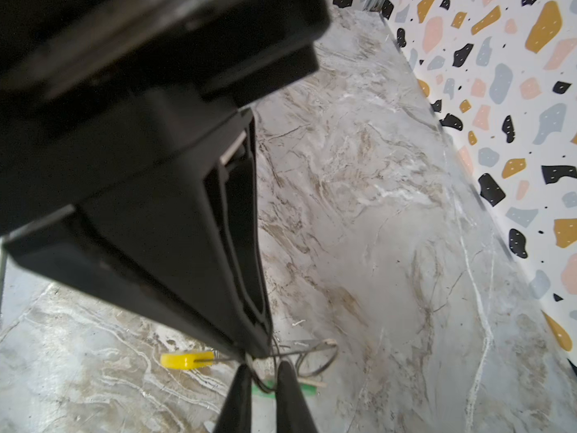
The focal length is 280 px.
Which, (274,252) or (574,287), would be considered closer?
(274,252)

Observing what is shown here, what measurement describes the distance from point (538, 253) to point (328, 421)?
1.468ft

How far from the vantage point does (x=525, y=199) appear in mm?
512

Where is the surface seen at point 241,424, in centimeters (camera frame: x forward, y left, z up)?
(6.6, 1.2, -4.7)

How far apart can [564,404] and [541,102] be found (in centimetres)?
42.0

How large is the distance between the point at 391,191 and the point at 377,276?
0.148 m

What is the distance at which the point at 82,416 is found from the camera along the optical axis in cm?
24.2

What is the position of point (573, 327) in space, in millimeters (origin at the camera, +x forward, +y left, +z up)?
(471, -440, -161)

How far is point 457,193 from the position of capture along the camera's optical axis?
0.531 metres

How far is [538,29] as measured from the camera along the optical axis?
47.3 cm

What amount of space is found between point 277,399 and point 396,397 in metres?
0.338

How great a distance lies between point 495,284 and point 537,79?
1.034 ft

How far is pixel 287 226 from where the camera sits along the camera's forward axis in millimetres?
393

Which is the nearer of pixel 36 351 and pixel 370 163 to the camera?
pixel 36 351

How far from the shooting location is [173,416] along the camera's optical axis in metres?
0.265

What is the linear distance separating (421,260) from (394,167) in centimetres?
15.9

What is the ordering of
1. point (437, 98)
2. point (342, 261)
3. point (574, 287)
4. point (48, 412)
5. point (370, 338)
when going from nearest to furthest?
point (48, 412)
point (370, 338)
point (342, 261)
point (574, 287)
point (437, 98)

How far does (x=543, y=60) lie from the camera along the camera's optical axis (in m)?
0.473

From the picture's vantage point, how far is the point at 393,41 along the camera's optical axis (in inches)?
27.30

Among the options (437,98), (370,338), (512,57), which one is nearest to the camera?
(370,338)

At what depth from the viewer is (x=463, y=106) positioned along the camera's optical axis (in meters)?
0.589

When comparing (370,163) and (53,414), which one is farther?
(370,163)

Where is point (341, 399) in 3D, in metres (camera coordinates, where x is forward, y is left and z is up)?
(0.324, -0.060, -0.198)
